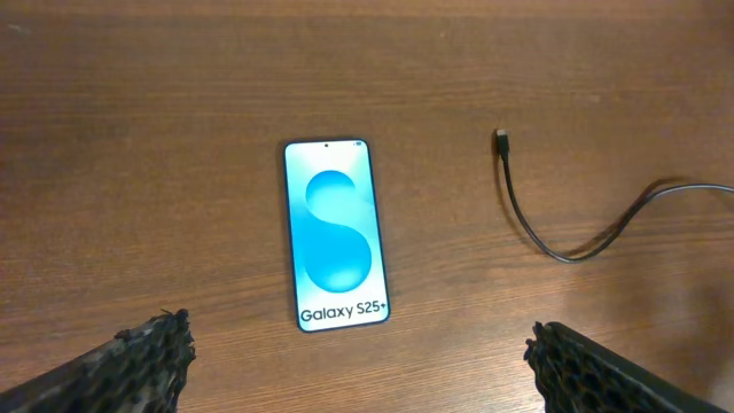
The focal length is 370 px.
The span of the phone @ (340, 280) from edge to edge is 7.5 centimeters.
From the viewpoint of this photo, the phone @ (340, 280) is 30.5 centimeters away.
